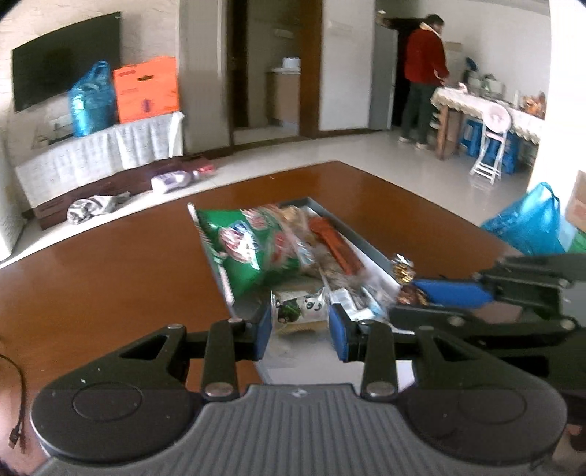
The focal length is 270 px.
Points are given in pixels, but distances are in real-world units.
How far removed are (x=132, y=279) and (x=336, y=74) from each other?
112.95 inches

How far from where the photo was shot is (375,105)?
2939mm

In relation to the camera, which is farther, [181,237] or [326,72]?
[326,72]

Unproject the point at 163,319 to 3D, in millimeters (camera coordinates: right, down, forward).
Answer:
(-143, 80, 264)

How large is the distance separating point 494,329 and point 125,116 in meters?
1.854

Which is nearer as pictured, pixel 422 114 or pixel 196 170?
pixel 196 170

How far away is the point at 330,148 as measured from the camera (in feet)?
8.015

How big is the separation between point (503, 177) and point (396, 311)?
3166 millimetres

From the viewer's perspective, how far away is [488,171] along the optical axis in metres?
2.121

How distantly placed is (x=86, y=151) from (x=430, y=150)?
10.681 ft

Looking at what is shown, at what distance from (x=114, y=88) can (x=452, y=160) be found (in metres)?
3.101

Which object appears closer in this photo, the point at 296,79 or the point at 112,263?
the point at 112,263

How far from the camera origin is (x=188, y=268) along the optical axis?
334 millimetres

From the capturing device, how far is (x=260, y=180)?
1.876 feet

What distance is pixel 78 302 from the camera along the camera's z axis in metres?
0.265

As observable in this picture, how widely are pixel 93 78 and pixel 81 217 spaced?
2.902ft

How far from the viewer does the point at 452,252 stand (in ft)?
1.241

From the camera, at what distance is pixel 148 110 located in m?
1.361

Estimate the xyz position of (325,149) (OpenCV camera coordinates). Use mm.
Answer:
(275, -878, 2381)

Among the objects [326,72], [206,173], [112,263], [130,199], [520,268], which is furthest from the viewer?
[326,72]

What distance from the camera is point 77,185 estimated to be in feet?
4.188

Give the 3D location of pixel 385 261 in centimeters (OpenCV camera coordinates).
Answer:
(10.2, 1.9, 29.9)

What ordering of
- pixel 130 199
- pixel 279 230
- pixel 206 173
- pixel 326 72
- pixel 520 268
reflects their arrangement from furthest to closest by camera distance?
1. pixel 326 72
2. pixel 206 173
3. pixel 130 199
4. pixel 279 230
5. pixel 520 268
